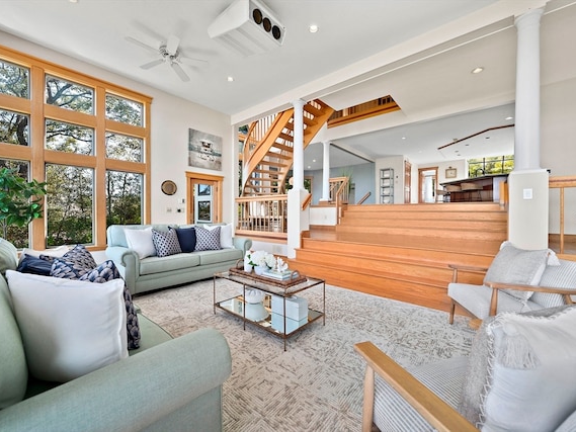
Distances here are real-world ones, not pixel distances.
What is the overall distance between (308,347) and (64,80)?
539cm

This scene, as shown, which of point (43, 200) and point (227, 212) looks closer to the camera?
point (43, 200)

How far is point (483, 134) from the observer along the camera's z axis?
22.1 ft

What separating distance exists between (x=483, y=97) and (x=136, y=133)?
6.56m

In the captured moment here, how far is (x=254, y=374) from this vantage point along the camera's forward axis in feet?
5.82

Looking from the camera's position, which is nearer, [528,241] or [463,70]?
[528,241]

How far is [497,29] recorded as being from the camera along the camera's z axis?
2.97m

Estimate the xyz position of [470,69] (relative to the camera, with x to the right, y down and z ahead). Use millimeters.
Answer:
(2842, -2286, 3984)

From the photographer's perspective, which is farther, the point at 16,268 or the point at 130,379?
the point at 16,268

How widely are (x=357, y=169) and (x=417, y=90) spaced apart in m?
6.26

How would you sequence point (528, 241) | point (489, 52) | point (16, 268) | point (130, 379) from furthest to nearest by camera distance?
1. point (489, 52)
2. point (528, 241)
3. point (16, 268)
4. point (130, 379)

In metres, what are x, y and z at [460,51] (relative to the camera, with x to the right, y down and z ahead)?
(2.40, -2.29, 3.56)

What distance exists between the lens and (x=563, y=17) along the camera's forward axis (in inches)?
116

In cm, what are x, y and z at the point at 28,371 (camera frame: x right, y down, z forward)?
(-91, 55, 90)

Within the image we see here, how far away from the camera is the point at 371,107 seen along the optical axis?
254 inches

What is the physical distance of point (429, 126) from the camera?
6.35m

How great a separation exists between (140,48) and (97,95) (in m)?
1.33

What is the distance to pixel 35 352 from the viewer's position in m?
0.86

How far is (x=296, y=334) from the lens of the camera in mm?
2290

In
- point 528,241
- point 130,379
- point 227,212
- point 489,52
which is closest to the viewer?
point 130,379

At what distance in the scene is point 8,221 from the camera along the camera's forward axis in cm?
313

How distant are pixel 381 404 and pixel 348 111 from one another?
6911 millimetres

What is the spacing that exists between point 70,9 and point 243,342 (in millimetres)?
4250
